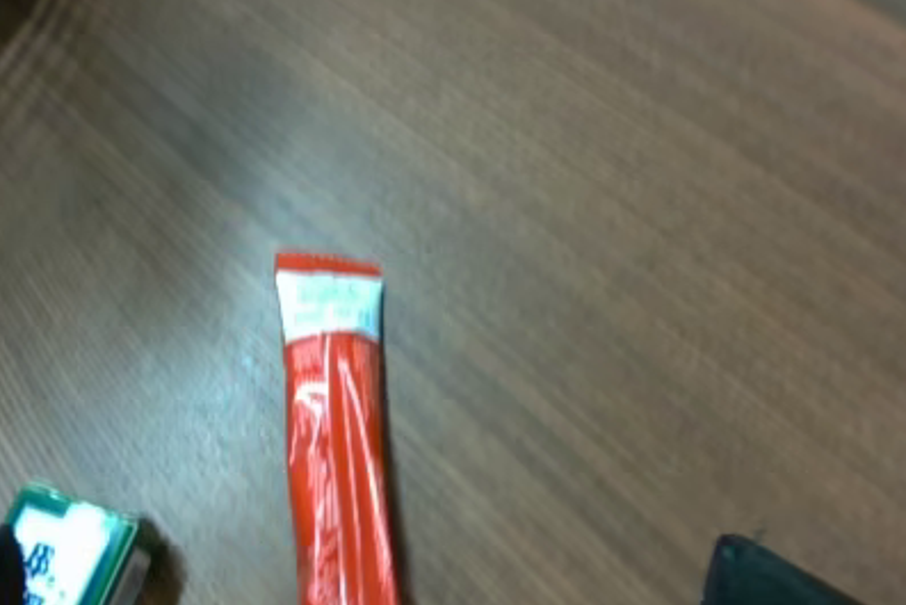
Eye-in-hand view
Relative to where the hand is now, is the white printed label at [327, 300] left or right?
=> Left.
What advance is still needed to bring the fingertips level with the white printed label at [327, 300]?
=> 131 millimetres.
